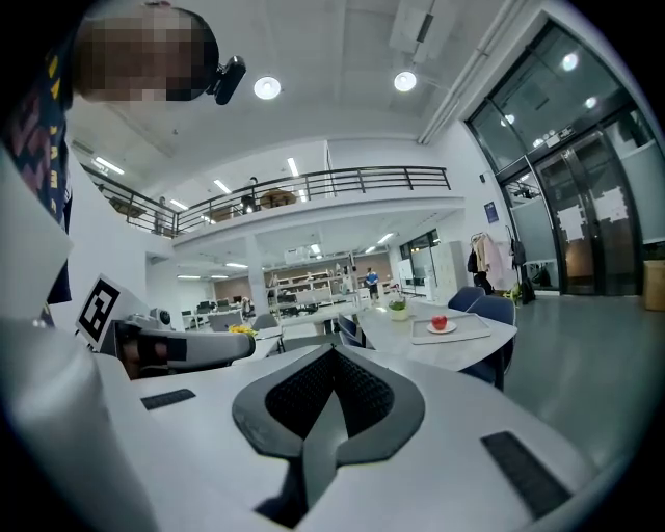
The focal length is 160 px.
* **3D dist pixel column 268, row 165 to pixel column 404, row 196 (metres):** 4.44
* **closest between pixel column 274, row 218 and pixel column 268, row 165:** pixel column 274, row 218
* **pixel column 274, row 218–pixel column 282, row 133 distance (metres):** 2.35
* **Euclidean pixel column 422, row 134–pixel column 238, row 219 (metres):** 5.50
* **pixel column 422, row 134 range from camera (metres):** 3.39
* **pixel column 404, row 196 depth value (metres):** 3.18
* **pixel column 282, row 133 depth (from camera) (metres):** 3.13
